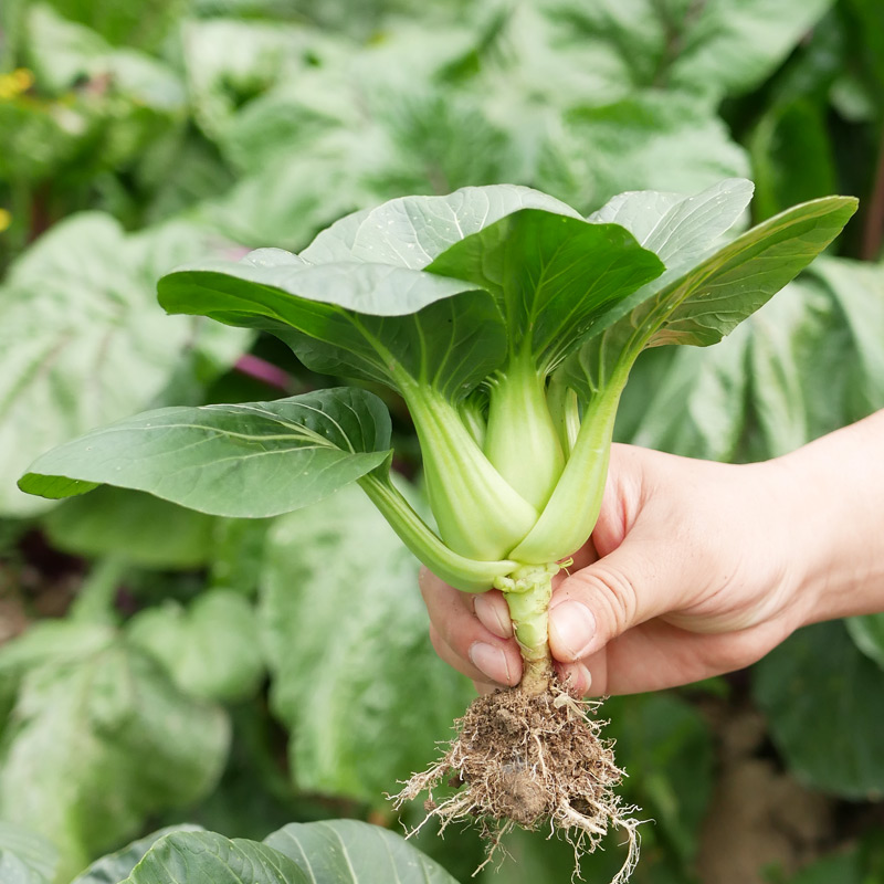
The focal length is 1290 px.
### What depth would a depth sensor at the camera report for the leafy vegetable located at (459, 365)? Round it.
~0.38 metres

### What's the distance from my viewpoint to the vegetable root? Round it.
~0.40 metres

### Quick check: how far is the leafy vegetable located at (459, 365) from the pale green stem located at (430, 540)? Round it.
~0.05 metres

